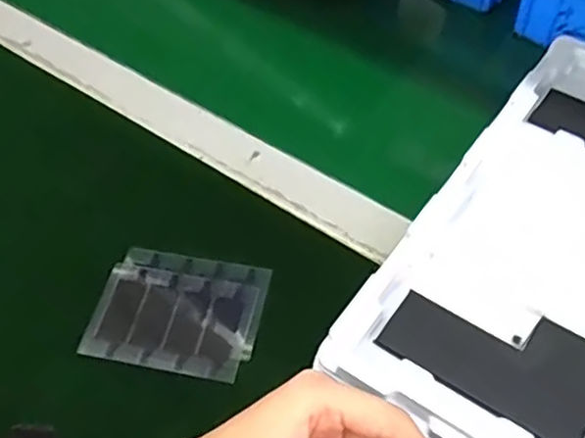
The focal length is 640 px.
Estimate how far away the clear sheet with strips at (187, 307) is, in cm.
38.7
